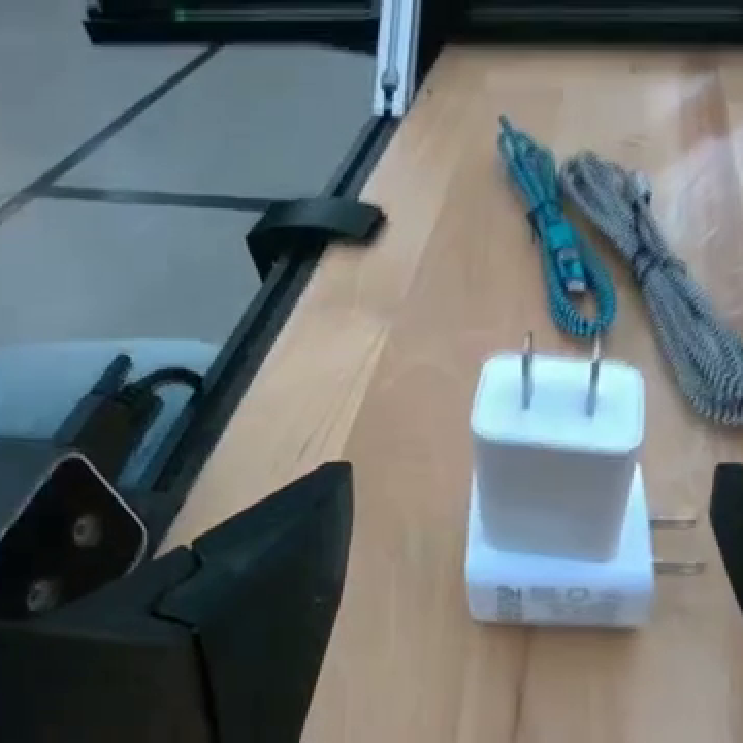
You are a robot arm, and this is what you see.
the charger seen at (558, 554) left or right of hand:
right
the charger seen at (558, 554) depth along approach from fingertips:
3.5 cm
